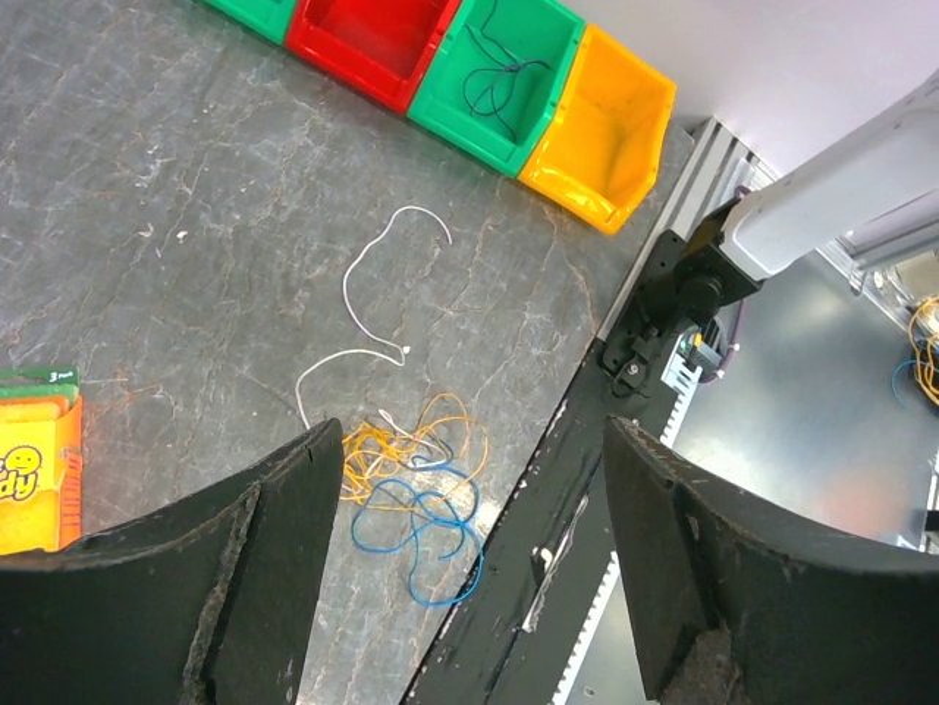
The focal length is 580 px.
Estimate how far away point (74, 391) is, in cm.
39.1
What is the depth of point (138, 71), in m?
0.476
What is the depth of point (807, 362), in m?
0.706
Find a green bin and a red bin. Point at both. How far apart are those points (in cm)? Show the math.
Green bin: pixel (487, 96), depth ≈ 61.1 cm
Red bin: pixel (376, 44), depth ≈ 57.3 cm
Difference across the image ≈ 11.8 cm
Depth difference = 61.1 - 57.3 = 3.8 cm
Total distance = sqrt(difference across the image^2 + depth difference^2) = sqrt(11.8^2 + 3.8^2) = 12.4 cm
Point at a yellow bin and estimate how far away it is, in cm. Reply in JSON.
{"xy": [594, 157], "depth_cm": 65.1}
